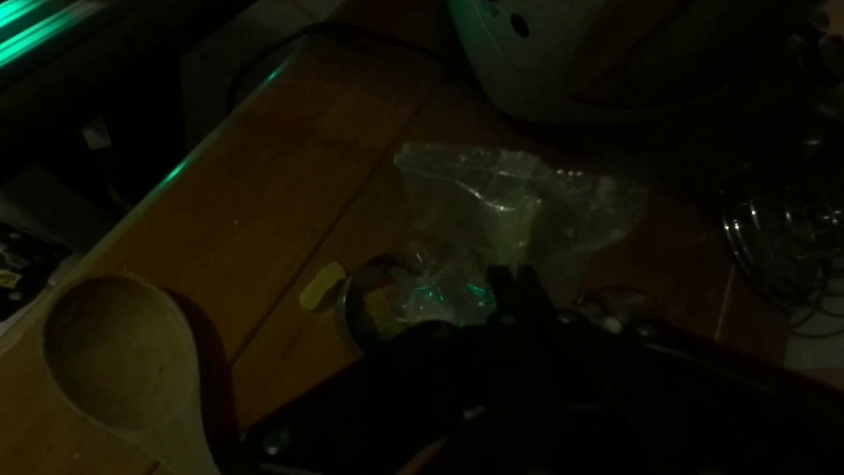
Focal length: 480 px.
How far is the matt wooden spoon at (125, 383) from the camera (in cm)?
21.1
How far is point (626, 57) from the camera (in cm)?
30.6
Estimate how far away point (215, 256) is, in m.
0.254
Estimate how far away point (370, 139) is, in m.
0.313
